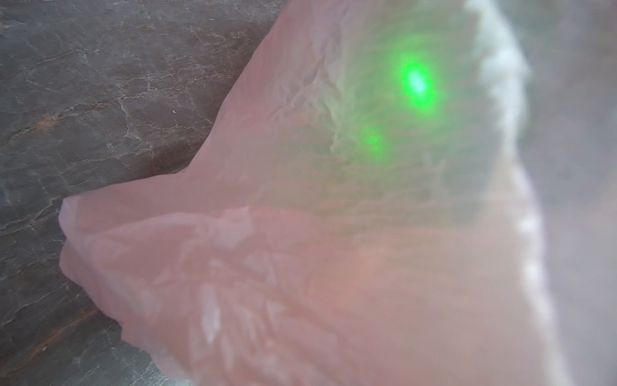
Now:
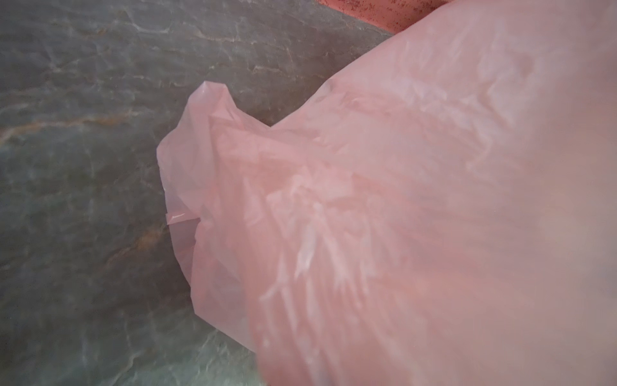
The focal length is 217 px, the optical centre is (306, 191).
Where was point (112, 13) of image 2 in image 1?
out of view
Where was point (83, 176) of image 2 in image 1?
out of view
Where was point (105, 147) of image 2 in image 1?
out of view
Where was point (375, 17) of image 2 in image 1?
out of view
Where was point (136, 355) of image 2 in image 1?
[54, 198]
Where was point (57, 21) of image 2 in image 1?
out of view
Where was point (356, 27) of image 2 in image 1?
out of view
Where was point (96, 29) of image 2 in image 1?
out of view
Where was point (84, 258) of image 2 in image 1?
out of view
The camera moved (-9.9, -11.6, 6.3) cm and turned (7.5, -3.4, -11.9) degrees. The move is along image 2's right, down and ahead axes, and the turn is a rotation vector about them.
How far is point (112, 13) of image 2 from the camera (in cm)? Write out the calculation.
Same point in image 1: out of view, so can't triangulate
Depth ≈ 21.2 cm
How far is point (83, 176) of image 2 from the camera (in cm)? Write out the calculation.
Same point in image 1: out of view, so can't triangulate
Depth ≈ 16.3 cm
